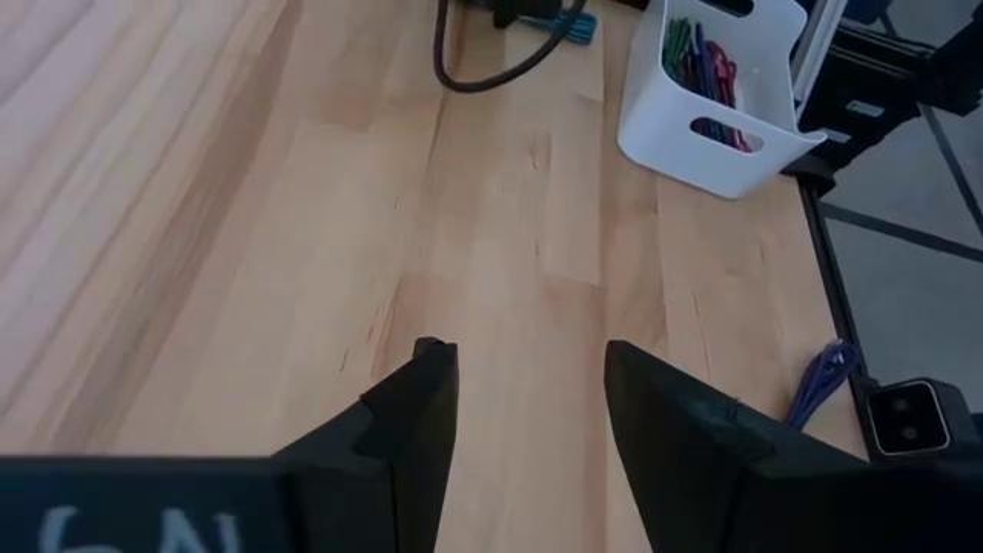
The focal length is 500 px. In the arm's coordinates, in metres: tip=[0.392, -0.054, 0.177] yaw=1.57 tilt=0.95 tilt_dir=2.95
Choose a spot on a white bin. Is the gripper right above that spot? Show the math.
White bin: at (664, 146)
Spot straight below the gripper: (428, 505)
Offset right in the image ≈ 0.168 m
Offset up in the image ≈ 0.268 m
Image right, in the arm's axes = (cos(yaw), sin(yaw)) = (cos(1.57), sin(1.57)) = (0.001, 1.000)
Image up, in the arm's axes = (-sin(yaw), cos(yaw)) = (-1.000, 0.001)
Move = offset right · image right + offset up · image up = 0.168 · (0.001, 1.000) + 0.268 · (-1.000, 0.001) = (-0.268, 0.168) m
New position = tip + move = (0.392, -0.054) + (-0.268, 0.168) = (0.124, 0.114) m
Length of the move = √((-0.268)² + 0.168²) = 0.316 m
Lined up (within 0.02 m)? 0.316 ≥ 0.02, so no
